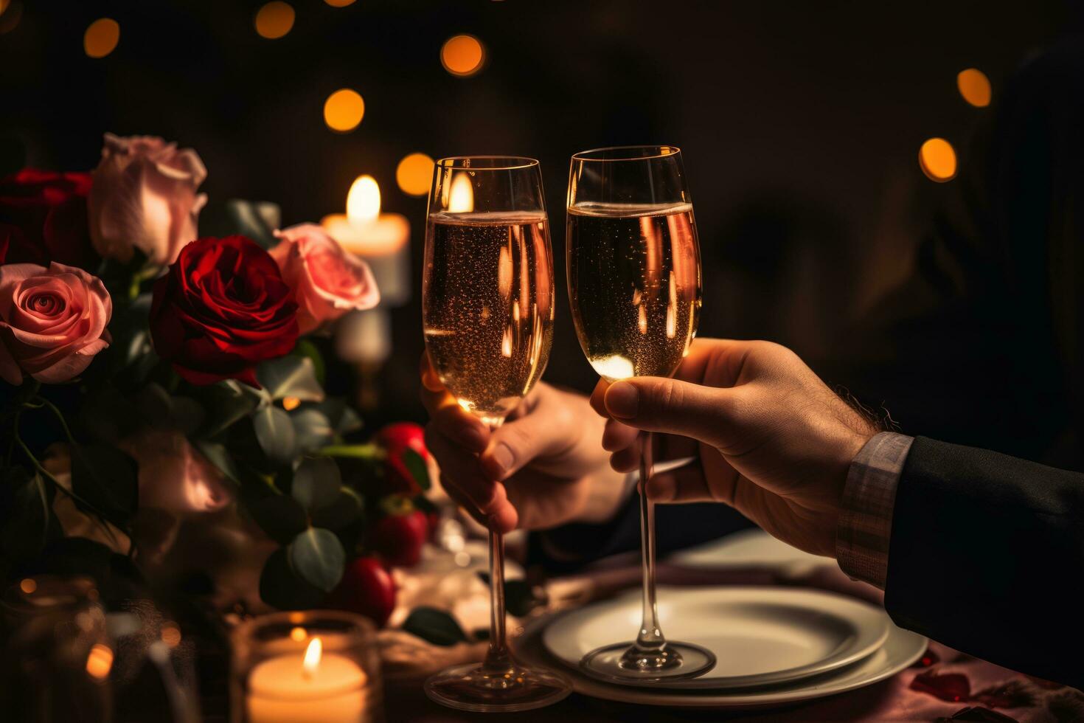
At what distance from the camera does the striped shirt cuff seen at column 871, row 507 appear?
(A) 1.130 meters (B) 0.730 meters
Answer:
B
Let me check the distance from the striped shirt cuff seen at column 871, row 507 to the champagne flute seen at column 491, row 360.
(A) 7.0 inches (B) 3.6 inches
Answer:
A
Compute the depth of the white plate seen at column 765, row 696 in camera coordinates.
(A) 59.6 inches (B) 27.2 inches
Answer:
B
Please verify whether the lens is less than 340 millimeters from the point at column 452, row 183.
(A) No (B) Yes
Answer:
A
